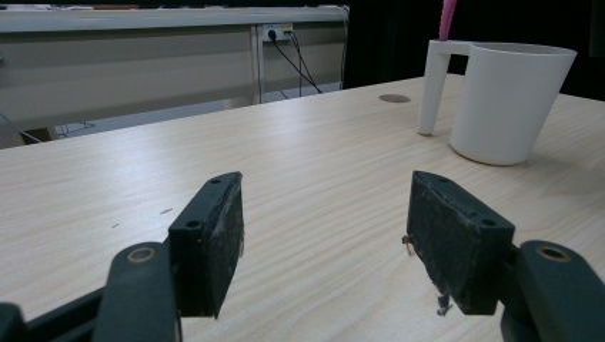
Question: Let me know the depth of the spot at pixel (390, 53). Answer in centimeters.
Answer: ~129 cm

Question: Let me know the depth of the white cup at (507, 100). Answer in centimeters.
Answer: ~25 cm

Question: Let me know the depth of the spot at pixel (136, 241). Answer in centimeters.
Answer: ~19 cm

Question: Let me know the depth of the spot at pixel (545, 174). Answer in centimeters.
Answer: ~27 cm

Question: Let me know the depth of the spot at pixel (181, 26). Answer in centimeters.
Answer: ~129 cm

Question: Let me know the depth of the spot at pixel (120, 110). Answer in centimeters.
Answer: ~132 cm

